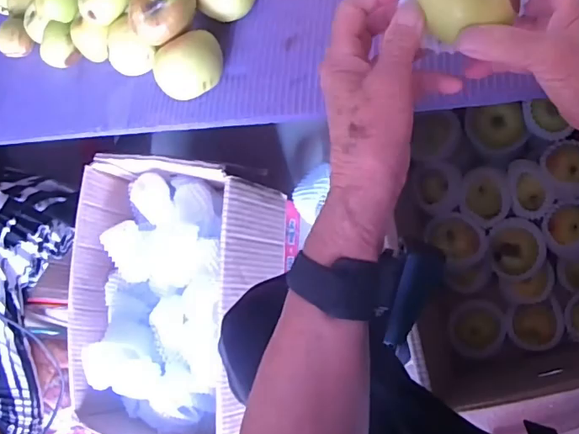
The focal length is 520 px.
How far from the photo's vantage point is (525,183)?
651 mm

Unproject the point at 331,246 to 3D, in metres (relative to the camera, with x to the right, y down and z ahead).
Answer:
(0.024, 0.017, 0.298)

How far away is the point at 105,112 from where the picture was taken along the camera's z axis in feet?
1.747

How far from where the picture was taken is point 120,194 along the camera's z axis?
0.844m

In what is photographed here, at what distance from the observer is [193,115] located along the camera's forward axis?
485 mm

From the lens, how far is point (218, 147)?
0.895m

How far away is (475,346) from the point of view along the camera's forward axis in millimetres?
682

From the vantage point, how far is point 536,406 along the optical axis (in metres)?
0.698

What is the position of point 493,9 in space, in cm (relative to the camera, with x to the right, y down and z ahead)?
(11.4, -12.0, 26.3)

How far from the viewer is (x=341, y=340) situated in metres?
0.304

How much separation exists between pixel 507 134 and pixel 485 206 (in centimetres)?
10.7

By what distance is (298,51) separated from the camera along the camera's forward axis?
45.0cm

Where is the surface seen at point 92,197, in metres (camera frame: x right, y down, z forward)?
(-0.321, -0.016, 0.789)

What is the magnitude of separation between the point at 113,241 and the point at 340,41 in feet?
1.954
